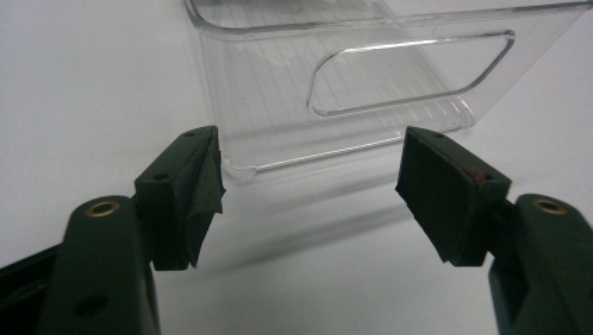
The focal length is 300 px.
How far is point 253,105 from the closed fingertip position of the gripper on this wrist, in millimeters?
27

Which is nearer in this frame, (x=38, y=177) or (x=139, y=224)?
(x=139, y=224)

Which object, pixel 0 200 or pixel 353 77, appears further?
pixel 353 77

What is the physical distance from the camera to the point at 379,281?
0.433 feet

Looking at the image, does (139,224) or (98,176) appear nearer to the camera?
(139,224)

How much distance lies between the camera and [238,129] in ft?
0.38

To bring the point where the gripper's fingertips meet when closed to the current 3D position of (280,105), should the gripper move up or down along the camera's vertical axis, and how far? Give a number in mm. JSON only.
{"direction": "up", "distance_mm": 19}

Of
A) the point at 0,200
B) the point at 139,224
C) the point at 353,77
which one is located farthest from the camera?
the point at 353,77

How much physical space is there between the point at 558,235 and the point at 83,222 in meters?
0.10

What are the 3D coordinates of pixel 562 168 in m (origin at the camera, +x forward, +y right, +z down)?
(0.179, 0.158, 0.000)

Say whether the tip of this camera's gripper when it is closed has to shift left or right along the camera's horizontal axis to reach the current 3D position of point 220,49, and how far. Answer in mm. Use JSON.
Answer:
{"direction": "left", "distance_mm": 26}

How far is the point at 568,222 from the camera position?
0.07 metres

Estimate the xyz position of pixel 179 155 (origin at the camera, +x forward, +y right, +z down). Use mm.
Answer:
(86, -33, -4)

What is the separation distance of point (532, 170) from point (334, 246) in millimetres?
130

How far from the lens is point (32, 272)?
6.5 cm

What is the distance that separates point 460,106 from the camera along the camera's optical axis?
16.4 cm

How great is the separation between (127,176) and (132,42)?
0.322 feet

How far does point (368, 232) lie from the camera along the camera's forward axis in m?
0.14

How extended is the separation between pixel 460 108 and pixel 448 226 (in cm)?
10.6

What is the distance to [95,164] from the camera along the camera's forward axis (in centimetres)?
14.2

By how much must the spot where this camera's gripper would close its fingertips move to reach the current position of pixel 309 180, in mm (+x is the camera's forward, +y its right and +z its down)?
(46, 2, 11)

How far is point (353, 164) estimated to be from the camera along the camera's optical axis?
16.2 centimetres

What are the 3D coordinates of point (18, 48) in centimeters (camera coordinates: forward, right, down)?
(17.3, -16.0, -6.9)

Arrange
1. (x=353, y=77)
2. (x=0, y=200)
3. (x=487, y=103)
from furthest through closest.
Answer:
(x=353, y=77) > (x=487, y=103) > (x=0, y=200)

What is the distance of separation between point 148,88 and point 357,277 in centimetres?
14.9

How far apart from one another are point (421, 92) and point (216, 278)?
16.4 cm

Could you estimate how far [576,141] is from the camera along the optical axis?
0.19 m
